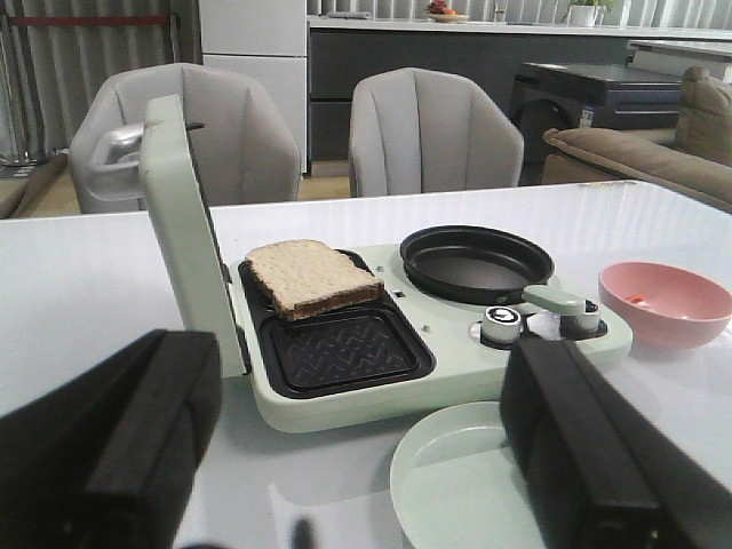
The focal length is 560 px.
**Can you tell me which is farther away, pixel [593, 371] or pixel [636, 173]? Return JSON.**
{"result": "pixel [636, 173]"}

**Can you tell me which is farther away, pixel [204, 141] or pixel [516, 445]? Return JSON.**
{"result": "pixel [204, 141]"}

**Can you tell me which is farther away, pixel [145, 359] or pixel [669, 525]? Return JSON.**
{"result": "pixel [145, 359]"}

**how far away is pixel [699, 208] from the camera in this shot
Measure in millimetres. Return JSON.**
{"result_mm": 1029}

